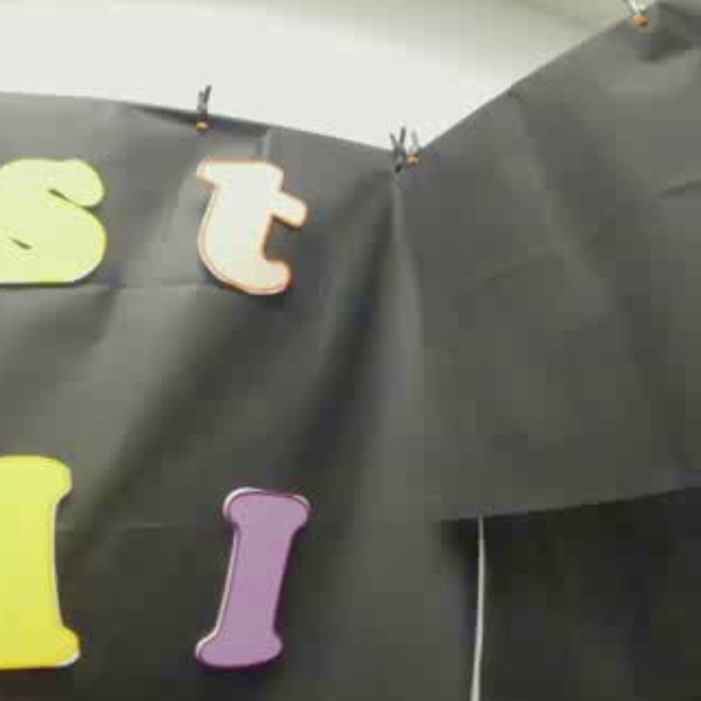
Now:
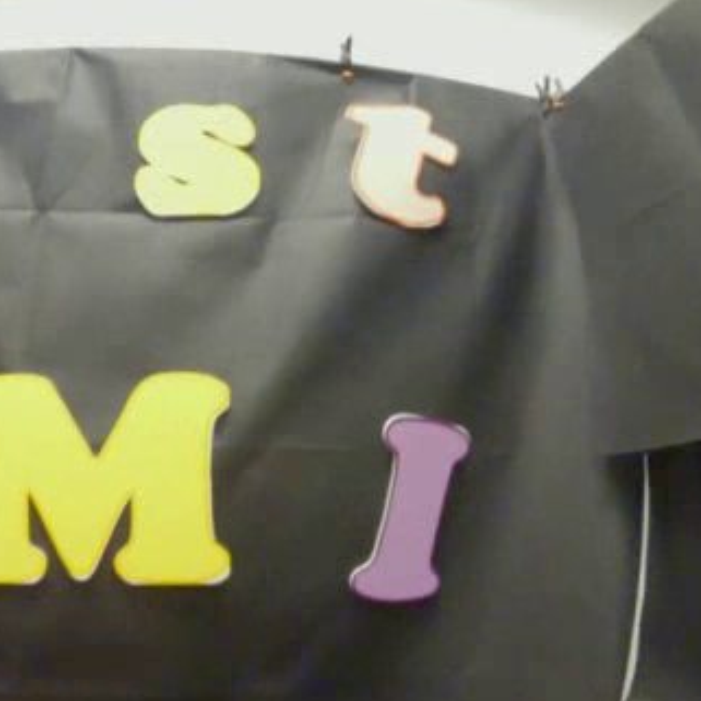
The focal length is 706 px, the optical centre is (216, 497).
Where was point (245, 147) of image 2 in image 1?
[92, 207]
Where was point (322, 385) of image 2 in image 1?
[163, 462]
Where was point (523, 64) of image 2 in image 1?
[380, 115]
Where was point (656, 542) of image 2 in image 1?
[492, 600]
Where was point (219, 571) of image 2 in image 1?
[67, 653]
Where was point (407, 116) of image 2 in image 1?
[259, 175]
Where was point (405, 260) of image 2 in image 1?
[248, 328]
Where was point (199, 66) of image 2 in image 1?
[51, 114]
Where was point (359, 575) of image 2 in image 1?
[204, 646]
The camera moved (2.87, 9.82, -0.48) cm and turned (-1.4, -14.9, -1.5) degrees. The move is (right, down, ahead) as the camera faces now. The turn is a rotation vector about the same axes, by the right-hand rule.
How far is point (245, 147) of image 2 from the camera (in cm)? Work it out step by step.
Match in image 1: (92, 207)
Lens distortion: too large to triangulate
Depth by eye ≈ 96.7 cm
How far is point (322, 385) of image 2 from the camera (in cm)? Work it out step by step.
Match in image 1: (163, 462)
Lens distortion: too large to triangulate
Depth by eye ≈ 95.1 cm
